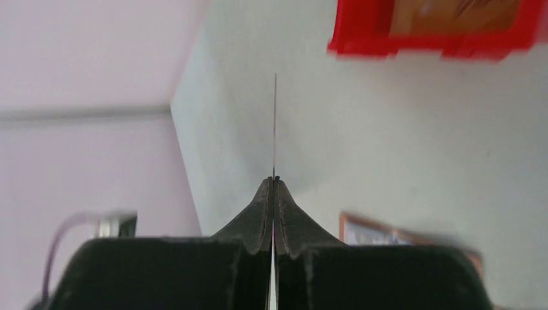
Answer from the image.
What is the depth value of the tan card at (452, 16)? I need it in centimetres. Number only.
21.7
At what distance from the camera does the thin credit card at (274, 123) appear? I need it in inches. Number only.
18.0
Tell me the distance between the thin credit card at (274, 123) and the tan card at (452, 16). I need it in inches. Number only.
11.2
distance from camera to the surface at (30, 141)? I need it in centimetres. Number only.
77.3
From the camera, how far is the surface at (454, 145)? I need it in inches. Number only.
9.4
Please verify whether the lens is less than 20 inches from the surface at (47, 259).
No.
